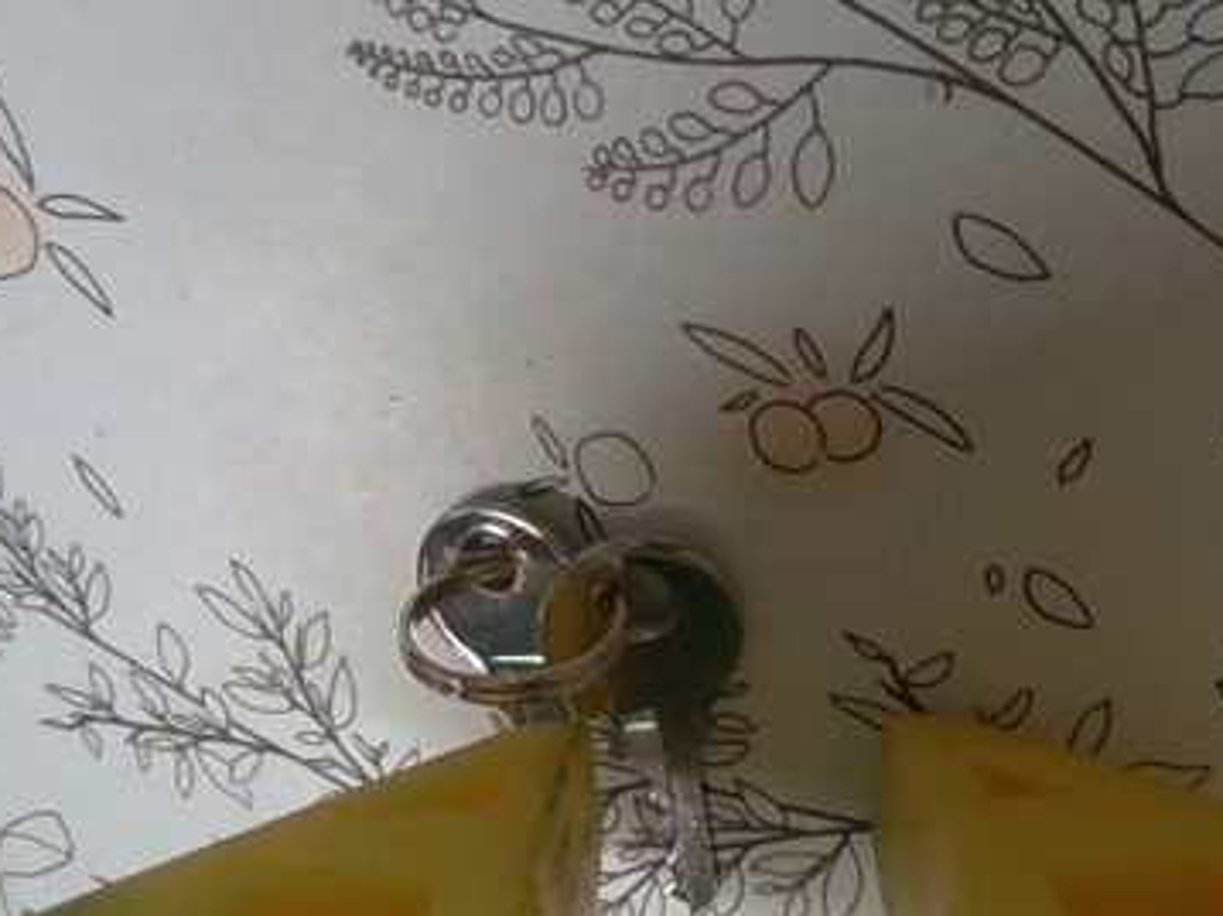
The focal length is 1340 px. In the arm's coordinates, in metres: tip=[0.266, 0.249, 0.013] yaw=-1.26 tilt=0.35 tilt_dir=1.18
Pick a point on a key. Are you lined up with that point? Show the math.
Key: pixel (661, 692)
Going straight down, the gripper lands at: (752, 762)
Gap right in the image ≈ -0.007 m
Gap up in the image ≈ 0.005 m
Image right, in the arm's axes = (cos(yaw), sin(yaw)) = (cos(-1.26), sin(-1.26)) = (0.306, -0.952)
Image up, in the arm's axes = (-sin(yaw), cos(yaw)) = (0.952, 0.306)
Move = gap right · image right + gap up · image up = -0.007 · (0.306, -0.952) + 0.005 · (0.952, 0.306) = (0.003, 0.008) m
Target = tip + move = (0.266, 0.249) + (0.003, 0.008) = (0.269, 0.257) m
Length of the move = √(0.003² + 0.008²) = 0.009 m
Lined up (within 0.02 m)? 0.009 < 0.02, so yes
